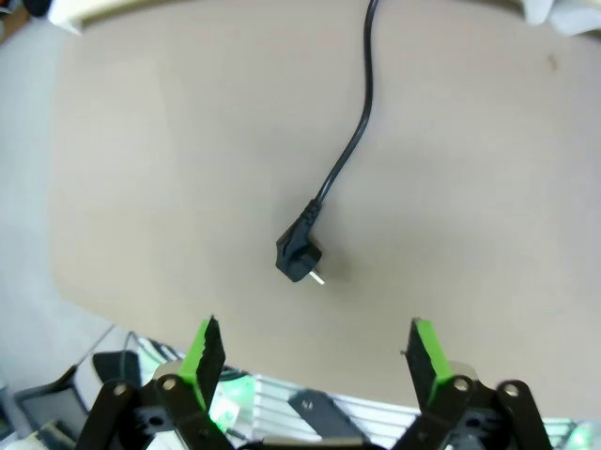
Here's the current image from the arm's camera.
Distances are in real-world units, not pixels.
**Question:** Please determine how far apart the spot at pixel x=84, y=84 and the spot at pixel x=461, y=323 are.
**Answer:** 0.519m

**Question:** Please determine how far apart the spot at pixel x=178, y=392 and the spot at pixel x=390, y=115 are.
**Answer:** 0.257m

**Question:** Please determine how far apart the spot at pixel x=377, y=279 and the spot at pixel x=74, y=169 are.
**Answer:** 0.400m

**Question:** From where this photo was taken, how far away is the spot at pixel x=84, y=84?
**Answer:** 0.351m

